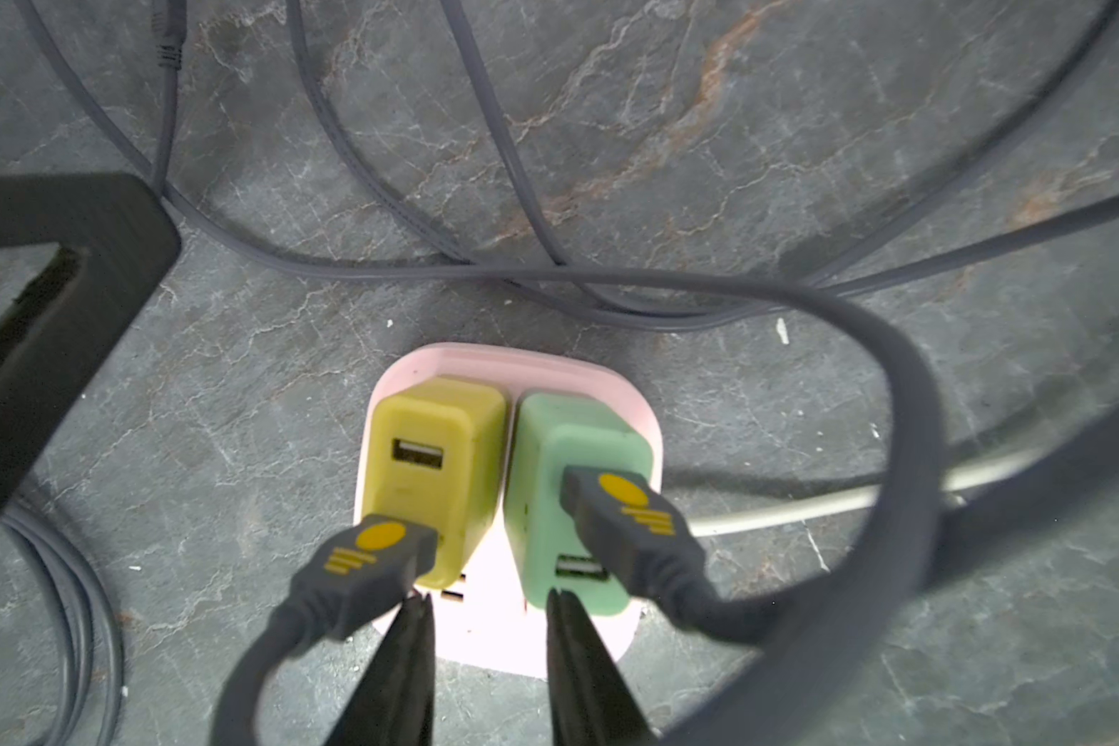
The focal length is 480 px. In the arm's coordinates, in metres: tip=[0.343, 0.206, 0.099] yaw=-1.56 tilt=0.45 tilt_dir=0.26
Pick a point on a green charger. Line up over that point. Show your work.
Green charger: pixel (545, 510)
Where the gripper would land: (504, 562)
Offset right in the image ≈ 0.010 m
Offset up in the image ≈ 0.016 m
Image right, in the arm's axes = (cos(yaw), sin(yaw)) = (cos(-1.56), sin(-1.56)) = (0.011, -1.000)
Image up, in the arm's axes = (-sin(yaw), cos(yaw)) = (1.000, 0.011)
Move = offset right * image right + offset up * image up = 0.010 * (0.011, -1.000) + 0.016 * (1.000, 0.011) = (0.016, -0.010) m
Goal = tip + move = (0.343, 0.206) + (0.016, -0.010) = (0.359, 0.196) m
Length of the move = sqrt(0.016^2 + (-0.010)^2) = 0.019 m
Lined up before moving (within 0.02 m)? 0.019 < 0.02, so yes
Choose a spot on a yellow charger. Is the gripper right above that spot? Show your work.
Yellow charger: pixel (435, 451)
Where the gripper would land: (504, 562)
Offset right in the image ≈ -0.015 m
Offset up in the image ≈ 0.026 m
Image right, in the arm's axes = (cos(yaw), sin(yaw)) = (cos(-1.56), sin(-1.56)) = (0.011, -1.000)
Image up, in the arm's axes = (-sin(yaw), cos(yaw)) = (1.000, 0.011)
Move = offset right * image right + offset up * image up = -0.015 * (0.011, -1.000) + 0.026 * (1.000, 0.011) = (0.026, 0.015) m
Goal = tip + move = (0.343, 0.206) + (0.026, 0.015) = (0.369, 0.221) m
Length of the move = sqrt(0.026^2 + 0.015^2) = 0.030 m
Lined up (within 0.02 m)? 0.030 >= 0.02, so no
